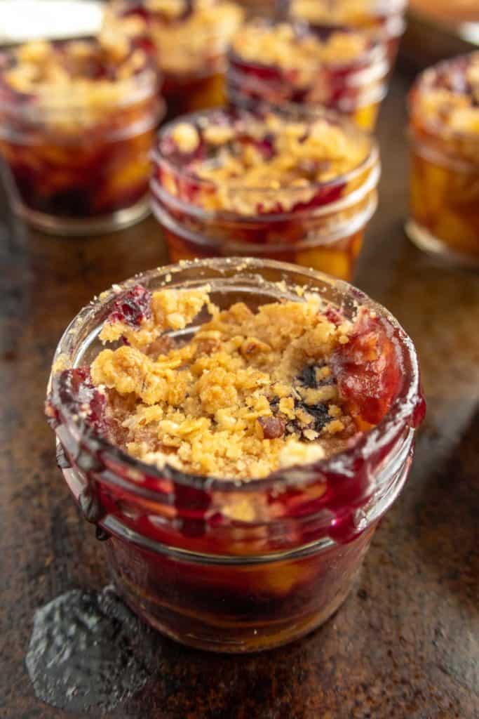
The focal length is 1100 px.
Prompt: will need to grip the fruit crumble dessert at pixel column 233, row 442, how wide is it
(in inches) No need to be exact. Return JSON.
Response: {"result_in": 3}

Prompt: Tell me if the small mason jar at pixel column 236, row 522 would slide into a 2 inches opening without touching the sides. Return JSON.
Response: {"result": false}

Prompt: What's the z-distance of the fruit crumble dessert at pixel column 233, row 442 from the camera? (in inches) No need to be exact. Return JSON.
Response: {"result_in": 9}

